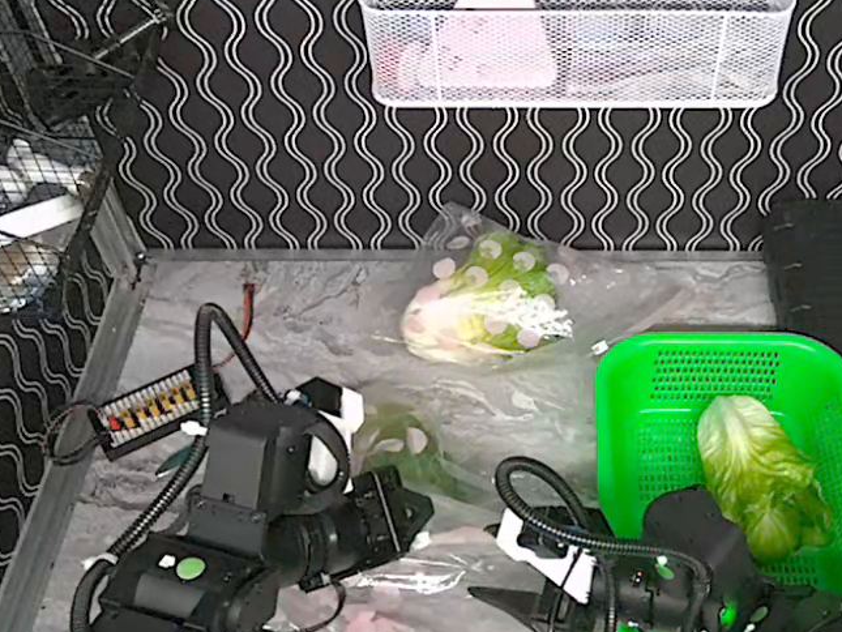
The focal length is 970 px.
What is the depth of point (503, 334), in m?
1.089
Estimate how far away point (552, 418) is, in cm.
108.1
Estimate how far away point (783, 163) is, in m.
1.174
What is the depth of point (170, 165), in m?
1.173
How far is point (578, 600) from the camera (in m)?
0.737
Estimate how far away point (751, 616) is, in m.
0.704
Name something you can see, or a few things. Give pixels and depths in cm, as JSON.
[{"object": "white items in black basket", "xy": [26, 205], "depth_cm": 76.5}, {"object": "pink triangle card", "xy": [495, 37], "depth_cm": 88.1}]
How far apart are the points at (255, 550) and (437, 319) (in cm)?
50.5
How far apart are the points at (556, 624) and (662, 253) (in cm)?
65.4
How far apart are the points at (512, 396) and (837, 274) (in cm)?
40.1
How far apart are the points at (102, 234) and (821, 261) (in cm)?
88.1
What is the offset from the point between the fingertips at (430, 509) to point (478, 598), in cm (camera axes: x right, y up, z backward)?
4.0, -7.1, 0.5
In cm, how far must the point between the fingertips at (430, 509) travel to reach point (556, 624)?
14.2
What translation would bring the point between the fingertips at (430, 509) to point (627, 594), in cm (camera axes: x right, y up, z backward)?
15.6, -5.5, 6.0
